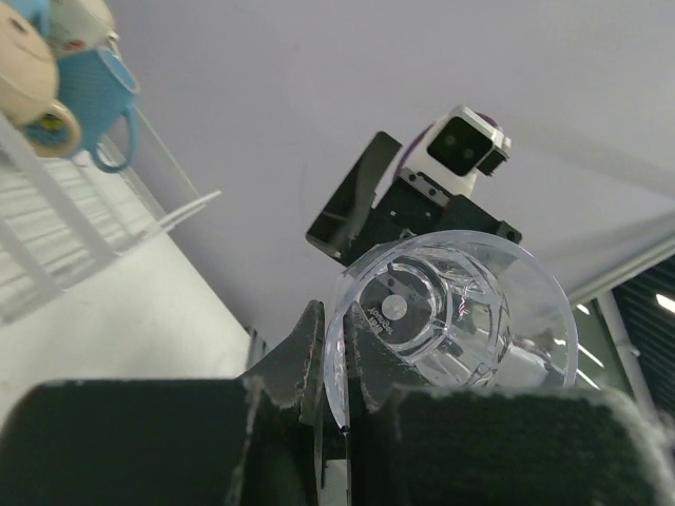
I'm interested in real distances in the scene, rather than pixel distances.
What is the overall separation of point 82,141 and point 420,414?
19.41 inches

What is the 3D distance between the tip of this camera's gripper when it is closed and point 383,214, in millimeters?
197

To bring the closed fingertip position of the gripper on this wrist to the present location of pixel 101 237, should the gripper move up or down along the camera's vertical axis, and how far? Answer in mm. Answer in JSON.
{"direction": "up", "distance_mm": 33}

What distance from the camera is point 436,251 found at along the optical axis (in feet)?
0.514

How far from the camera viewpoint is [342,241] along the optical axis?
25.0 centimetres

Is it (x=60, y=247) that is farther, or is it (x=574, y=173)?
(x=574, y=173)

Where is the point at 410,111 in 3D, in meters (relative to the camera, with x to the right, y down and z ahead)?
(0.117, -0.234, 0.661)

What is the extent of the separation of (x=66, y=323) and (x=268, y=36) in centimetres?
48.1

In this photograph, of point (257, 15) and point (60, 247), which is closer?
point (60, 247)

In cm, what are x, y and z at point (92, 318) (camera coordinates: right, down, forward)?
(-24.4, 6.1, 40.8)

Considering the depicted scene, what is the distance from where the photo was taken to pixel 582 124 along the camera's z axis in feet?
2.286

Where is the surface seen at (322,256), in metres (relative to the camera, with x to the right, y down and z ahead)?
(-0.028, -0.001, 0.747)

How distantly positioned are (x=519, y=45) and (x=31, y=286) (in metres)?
0.712

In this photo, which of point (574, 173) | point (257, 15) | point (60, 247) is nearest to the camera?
point (60, 247)

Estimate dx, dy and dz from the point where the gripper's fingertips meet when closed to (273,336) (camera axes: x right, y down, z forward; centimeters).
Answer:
(-12.5, 13.7, 65.6)

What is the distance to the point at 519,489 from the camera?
29mm

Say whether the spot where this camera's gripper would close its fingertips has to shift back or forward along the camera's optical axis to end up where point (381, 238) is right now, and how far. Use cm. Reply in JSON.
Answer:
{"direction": "forward", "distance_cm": 17.3}

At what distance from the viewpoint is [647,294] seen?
356.2cm

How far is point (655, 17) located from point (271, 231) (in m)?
0.699

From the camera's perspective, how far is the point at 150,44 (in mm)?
605

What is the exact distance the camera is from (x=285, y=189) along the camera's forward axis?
2.276ft

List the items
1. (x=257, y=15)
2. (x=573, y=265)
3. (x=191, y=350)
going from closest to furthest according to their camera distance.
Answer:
(x=191, y=350) < (x=257, y=15) < (x=573, y=265)

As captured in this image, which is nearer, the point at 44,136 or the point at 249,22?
the point at 44,136

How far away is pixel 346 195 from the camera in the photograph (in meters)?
0.311

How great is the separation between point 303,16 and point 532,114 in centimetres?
39.9

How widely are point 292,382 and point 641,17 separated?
0.841 metres

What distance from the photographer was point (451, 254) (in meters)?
0.156
